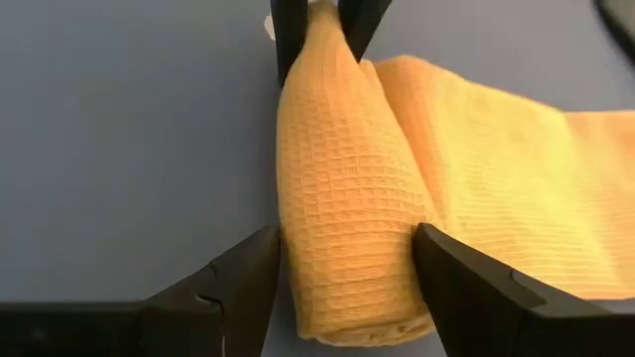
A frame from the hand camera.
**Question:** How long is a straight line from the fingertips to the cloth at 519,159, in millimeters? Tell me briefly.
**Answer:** The Euclidean distance from the gripper fingertips to the cloth at 519,159 is 145 mm.

